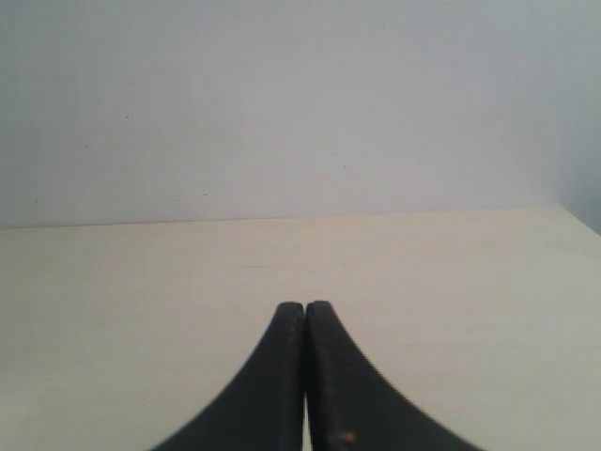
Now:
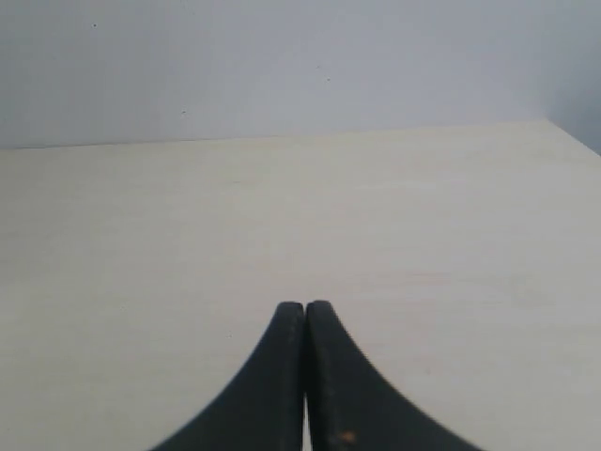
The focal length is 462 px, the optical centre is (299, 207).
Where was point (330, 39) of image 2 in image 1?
[347, 129]
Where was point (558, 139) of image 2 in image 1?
[574, 225]
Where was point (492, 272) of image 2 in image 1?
[513, 373]
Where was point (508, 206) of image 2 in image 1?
[527, 298]
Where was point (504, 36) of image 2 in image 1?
[516, 126]
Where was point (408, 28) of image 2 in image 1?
[423, 119]
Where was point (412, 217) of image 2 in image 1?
[430, 308]
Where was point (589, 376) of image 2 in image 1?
out of view
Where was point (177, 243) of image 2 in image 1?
[196, 331]
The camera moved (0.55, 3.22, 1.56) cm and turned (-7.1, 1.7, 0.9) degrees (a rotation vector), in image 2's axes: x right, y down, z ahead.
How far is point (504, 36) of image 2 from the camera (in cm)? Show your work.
Match in image 1: (516, 126)
Lens distortion: small
Corrected for the turn = (516, 126) rotated by (7.1, -1.7, -0.9) degrees = (504, 63)
Shift in y = 63 - 36 = 27 px
Pixels from centre = 63 - 207 = -144 px
Depth = (focal length · move down - pixels from centre · move ahead) / shift = (462 · 3.22 - (-144) · 1.56) / 27 = (1487.64 - (-224.64)) / 27 = 1712.28 / 27 = 63.4 cm
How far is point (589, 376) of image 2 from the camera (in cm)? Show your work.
Match in image 1: out of view, so can't triangulate
Depth ≈ 32.1 cm
